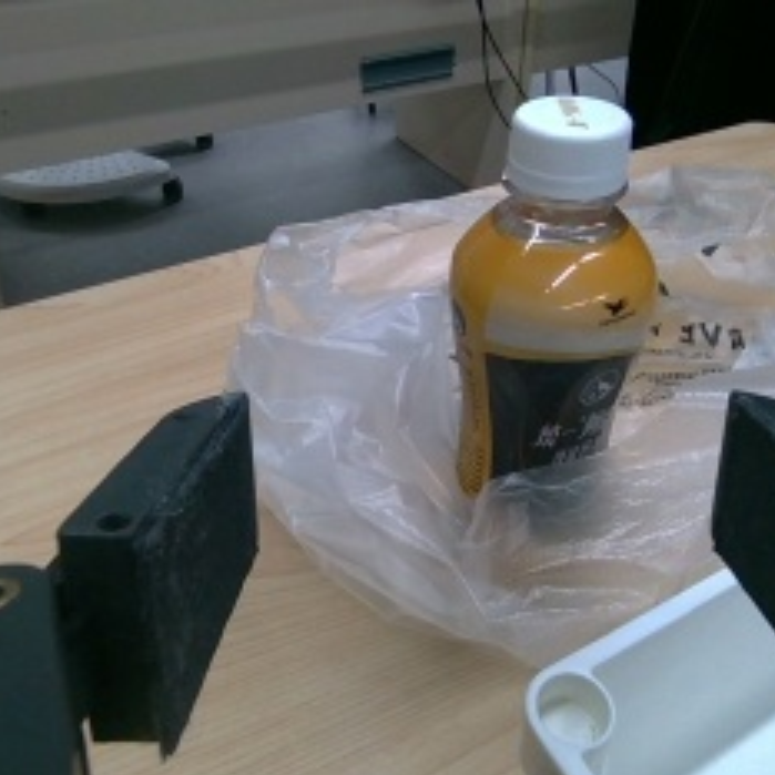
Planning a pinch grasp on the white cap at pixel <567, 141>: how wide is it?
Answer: 0.028 metres
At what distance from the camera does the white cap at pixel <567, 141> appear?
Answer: 0.170 metres
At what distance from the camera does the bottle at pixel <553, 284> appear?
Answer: 0.185 metres
